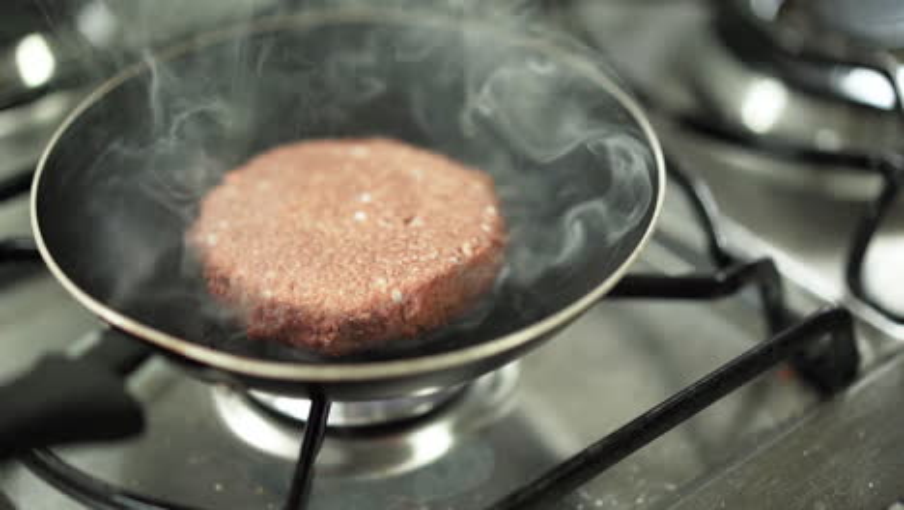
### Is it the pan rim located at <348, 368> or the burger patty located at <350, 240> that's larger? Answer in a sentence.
The pan rim is larger.

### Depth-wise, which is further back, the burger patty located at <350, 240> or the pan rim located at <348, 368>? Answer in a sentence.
My answer is the burger patty.

